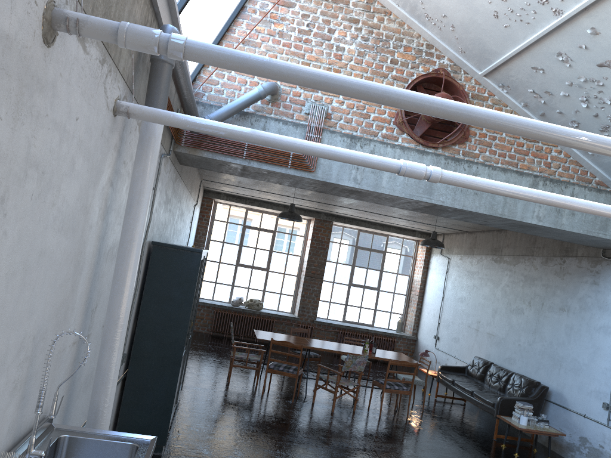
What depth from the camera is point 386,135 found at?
701 cm

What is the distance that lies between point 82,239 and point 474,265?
1115 centimetres

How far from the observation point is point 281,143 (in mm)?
3454

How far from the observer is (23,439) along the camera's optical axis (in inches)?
104

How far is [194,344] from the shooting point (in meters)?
12.6

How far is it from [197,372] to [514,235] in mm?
7103

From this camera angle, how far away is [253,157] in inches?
260

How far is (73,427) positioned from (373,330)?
12.7 meters

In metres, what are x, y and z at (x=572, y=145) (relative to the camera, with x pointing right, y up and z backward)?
(1.20, 0.37, -2.38)

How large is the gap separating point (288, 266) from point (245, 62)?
1378 centimetres

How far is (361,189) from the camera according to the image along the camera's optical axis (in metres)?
6.86

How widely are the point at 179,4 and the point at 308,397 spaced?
7.07m

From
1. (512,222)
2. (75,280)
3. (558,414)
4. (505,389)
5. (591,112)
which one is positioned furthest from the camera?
(505,389)

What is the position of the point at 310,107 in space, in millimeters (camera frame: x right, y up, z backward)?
(66, 1569, -6838)

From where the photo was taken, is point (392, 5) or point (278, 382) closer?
point (392, 5)

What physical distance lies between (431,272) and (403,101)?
1359cm

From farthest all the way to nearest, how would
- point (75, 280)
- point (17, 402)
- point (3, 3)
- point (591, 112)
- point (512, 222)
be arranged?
point (512, 222)
point (591, 112)
point (75, 280)
point (17, 402)
point (3, 3)

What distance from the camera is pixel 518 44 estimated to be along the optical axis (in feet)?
20.1

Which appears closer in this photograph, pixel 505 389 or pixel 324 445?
pixel 324 445

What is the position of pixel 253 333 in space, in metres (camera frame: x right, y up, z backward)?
(-1.42, -2.89, -14.59)

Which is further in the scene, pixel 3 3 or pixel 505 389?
pixel 505 389

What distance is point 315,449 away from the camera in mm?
6875

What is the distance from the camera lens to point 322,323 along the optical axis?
15.0 meters
